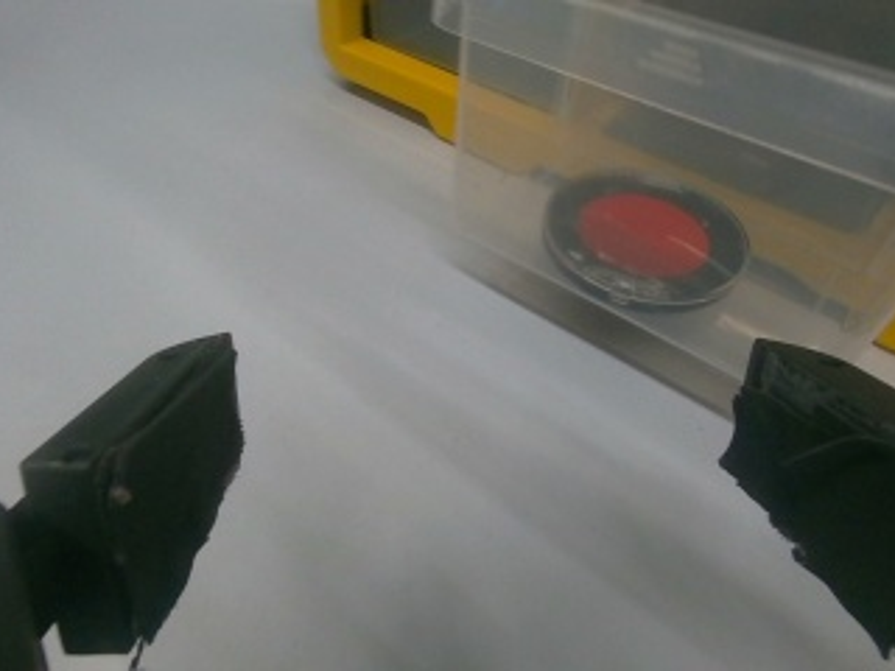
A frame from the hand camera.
How long is the red disc at its longest point? A rough figure will do.
Answer: 33 millimetres
Give me the range from the camera to the red disc. A rough figure will do.
Answer: 153 millimetres
